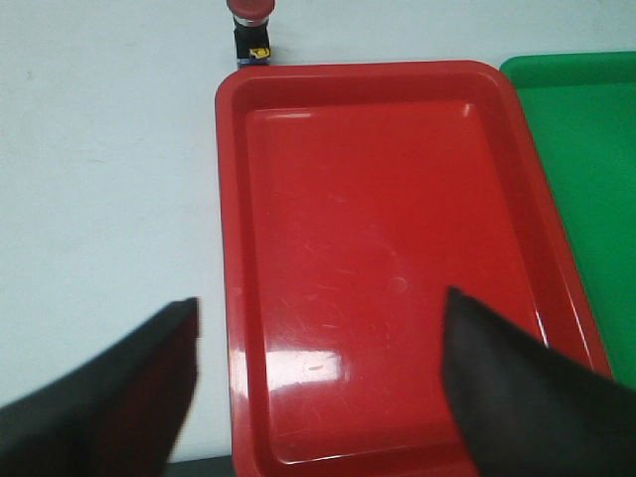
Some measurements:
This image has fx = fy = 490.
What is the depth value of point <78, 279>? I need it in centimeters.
36.1 cm
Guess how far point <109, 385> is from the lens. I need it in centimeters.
7.7 cm
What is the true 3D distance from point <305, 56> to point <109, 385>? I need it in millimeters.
432 mm
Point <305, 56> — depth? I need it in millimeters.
468 mm
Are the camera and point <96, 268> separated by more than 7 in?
yep
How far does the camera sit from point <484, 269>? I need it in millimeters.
399 mm
